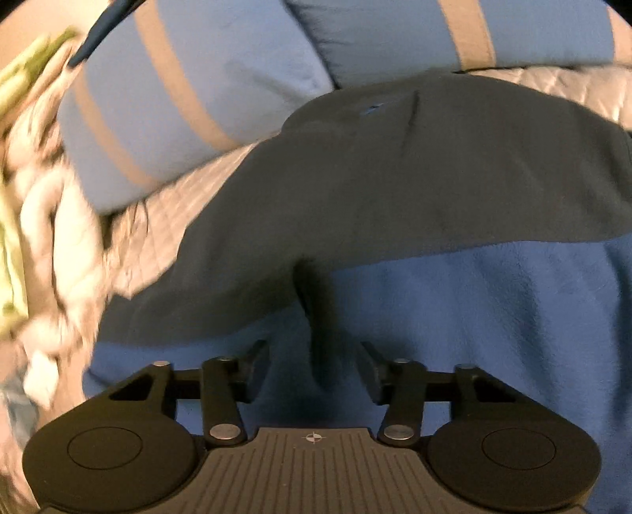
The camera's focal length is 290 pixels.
> Find the blue fleece. Give the pixel, then the depth in m.
(494, 316), 0.133 m
> What distance is the spot at (417, 105) from the camera at? Report lengths in m.
0.184 m or so.
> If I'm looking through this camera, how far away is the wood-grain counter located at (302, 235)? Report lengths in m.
I don't see the wood-grain counter anywhere in the frame.
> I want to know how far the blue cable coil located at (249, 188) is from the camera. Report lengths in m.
There isn't a blue cable coil in this view.
> Tell me the distance from the viewpoint to the grey panel located at (414, 178). Report lengths in m.
Looks like 0.168 m.
